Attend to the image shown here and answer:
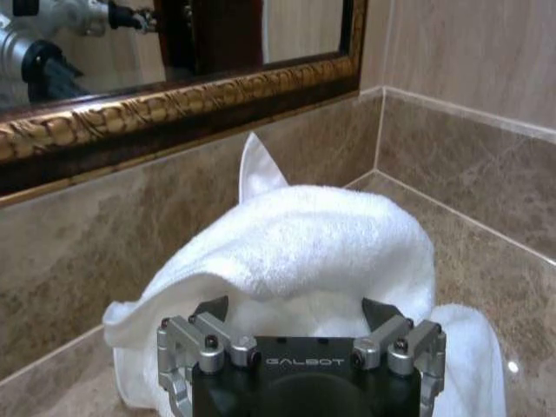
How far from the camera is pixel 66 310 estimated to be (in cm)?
26.6

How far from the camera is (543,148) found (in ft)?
1.144

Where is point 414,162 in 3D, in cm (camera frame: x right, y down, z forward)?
(22.6, -6.1, 47.7)

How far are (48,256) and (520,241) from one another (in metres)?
0.550

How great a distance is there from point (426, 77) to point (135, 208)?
437 mm

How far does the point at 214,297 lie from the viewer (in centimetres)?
17.2

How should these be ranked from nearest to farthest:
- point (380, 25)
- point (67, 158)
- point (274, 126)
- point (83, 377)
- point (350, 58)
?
point (67, 158), point (83, 377), point (274, 126), point (350, 58), point (380, 25)

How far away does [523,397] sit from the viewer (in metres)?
0.253

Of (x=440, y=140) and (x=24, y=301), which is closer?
(x=24, y=301)

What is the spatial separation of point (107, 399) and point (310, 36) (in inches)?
16.57

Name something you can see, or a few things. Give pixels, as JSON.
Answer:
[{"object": "towel", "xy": [313, 252]}]

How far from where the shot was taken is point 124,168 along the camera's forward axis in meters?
0.262

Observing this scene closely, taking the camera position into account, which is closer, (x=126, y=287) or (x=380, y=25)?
(x=126, y=287)

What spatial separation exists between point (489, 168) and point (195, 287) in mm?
421

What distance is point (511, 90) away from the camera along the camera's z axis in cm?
36.9

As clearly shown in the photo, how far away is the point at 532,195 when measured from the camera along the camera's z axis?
366 millimetres

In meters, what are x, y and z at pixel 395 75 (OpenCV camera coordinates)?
(0.196, -0.173, 0.481)

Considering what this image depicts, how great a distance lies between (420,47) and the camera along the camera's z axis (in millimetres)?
443
